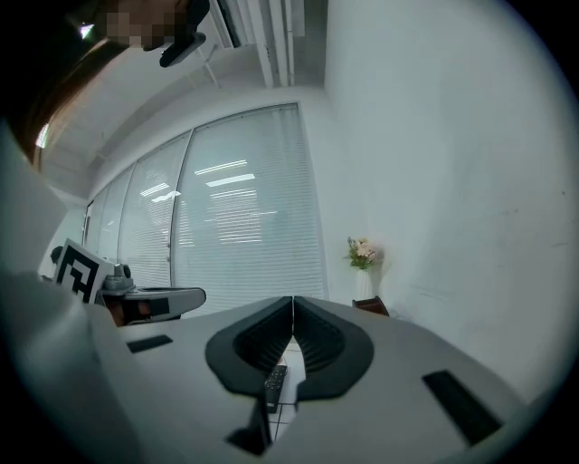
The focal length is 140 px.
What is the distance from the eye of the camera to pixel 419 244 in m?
0.364

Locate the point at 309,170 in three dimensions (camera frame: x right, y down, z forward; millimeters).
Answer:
(116, -376, 840)

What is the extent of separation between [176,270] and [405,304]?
4.480 feet

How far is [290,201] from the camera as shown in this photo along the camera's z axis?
83.1 centimetres

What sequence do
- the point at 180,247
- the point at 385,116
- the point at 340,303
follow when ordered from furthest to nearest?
the point at 180,247 → the point at 340,303 → the point at 385,116

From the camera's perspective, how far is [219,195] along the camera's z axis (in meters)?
0.878

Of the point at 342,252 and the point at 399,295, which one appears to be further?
the point at 342,252

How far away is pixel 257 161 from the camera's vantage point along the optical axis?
90.2cm

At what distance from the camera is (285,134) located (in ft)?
3.055

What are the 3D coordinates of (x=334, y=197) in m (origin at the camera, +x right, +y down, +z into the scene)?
(0.251, -0.189, 0.780)

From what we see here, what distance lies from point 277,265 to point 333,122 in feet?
3.682

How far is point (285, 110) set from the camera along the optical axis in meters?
0.992

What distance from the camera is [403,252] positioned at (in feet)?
1.460

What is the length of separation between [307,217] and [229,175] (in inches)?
25.01

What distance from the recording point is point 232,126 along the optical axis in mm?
1004

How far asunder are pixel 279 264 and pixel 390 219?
0.616 m

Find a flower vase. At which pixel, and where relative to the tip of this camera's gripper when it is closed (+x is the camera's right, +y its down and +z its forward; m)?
(362,258), offset (0.341, 0.088, 0.493)

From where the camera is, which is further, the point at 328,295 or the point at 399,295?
the point at 328,295
